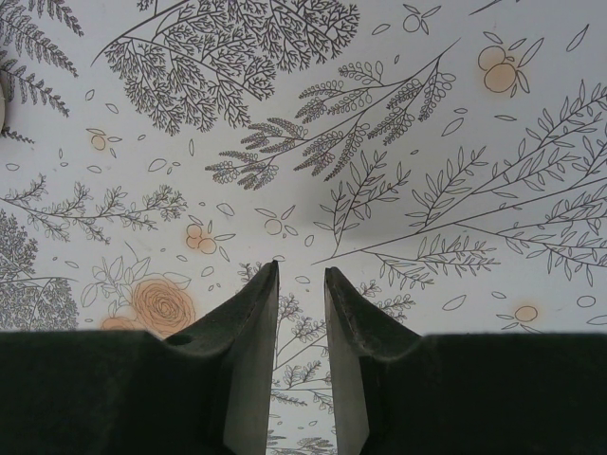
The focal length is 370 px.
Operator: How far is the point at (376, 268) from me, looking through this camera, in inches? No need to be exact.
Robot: 7 inches.
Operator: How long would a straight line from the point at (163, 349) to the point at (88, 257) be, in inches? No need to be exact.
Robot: 8 inches.
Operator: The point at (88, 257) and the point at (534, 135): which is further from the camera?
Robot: The point at (88, 257).
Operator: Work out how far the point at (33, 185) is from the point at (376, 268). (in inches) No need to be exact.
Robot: 7 inches.
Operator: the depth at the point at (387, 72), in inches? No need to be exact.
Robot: 5 inches.
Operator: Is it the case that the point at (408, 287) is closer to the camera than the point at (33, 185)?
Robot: Yes.
